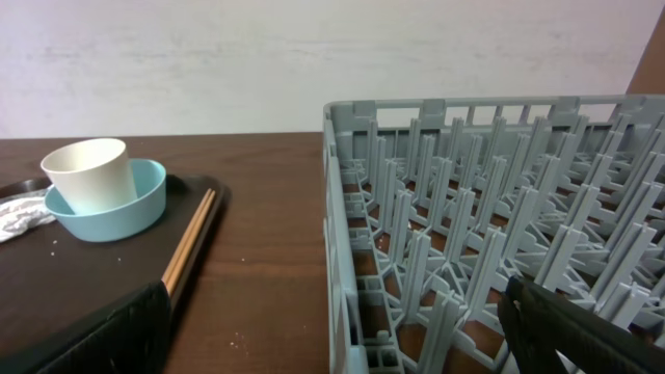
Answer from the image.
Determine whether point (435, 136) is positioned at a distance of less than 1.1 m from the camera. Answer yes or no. yes
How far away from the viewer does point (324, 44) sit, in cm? ~54.2 cm
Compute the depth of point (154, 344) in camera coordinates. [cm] ~8.7 cm
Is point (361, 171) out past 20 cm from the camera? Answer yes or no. yes
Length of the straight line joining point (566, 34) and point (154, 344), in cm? ~68.8 cm
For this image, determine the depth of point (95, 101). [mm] ~581 mm
